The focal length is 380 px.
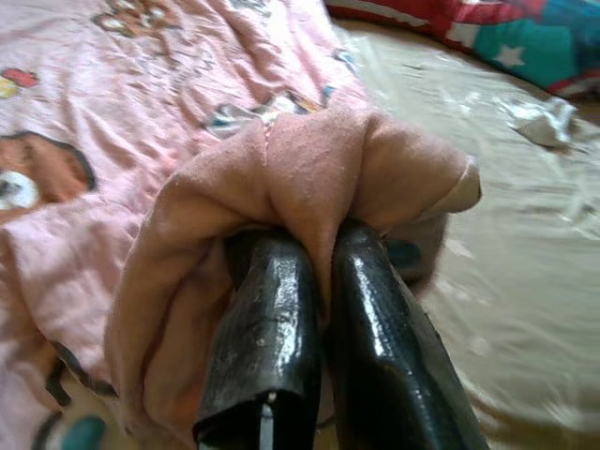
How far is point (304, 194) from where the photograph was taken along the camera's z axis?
0.081m

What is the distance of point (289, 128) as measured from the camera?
0.309 feet

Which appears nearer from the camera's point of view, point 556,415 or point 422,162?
point 422,162

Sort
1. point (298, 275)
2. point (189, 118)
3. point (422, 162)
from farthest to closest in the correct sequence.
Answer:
point (189, 118) → point (422, 162) → point (298, 275)

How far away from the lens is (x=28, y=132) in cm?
47.3

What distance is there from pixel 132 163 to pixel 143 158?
0.015 meters

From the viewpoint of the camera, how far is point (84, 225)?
1.041 feet

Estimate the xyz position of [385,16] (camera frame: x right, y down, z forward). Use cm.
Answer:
(26.0, -58.3, 106.5)

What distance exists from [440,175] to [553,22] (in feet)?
3.567

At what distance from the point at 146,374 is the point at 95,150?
0.443 meters

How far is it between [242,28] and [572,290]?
75.9 centimetres

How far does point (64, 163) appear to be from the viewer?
1.477 ft

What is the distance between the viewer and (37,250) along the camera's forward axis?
1.013 feet

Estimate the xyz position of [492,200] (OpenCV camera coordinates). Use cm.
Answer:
(32.7, -3.4, 61.6)

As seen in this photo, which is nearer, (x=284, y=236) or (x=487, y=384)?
(x=284, y=236)

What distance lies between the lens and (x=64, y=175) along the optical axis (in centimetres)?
43.8

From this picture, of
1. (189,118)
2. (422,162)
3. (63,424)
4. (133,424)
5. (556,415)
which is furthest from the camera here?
(189,118)

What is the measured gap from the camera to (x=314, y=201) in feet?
0.266

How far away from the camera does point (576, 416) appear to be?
389mm

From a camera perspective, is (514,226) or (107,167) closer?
(107,167)

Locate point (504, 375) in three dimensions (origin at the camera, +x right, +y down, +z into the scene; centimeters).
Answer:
(22.5, 16.6, 39.7)

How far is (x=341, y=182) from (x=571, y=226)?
0.682 m

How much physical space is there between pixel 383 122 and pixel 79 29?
805 millimetres
